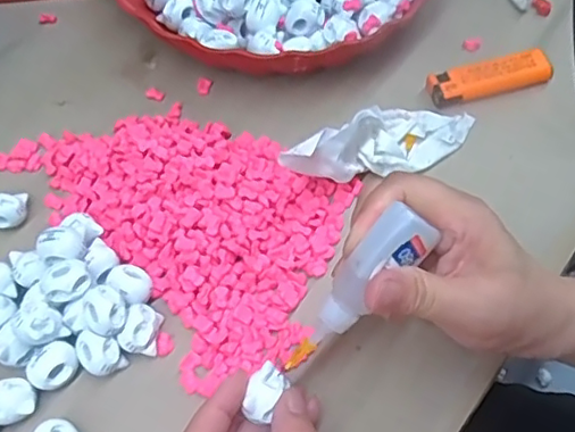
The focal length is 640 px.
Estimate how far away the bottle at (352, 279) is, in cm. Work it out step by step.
Opposite edges: (419, 216), (289, 371)
True size ≈ 9.1 cm
Size in pixels = sqrt((419 - 289)^2 + (371 - 216)^2) = 202 px
Depth = focal length * true size / size in pixels = 640 * 9.1 / 202 = 28.8 cm
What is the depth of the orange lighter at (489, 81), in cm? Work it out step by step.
Opposite edges: (428, 92), (550, 63)
True size ≈ 8.3 cm
Size in pixels = sqrt((550 - 428)^2 + (92 - 63)^2) = 125 px
Depth = focal length * true size / size in pixels = 640 * 8.3 / 125 = 42.5 cm
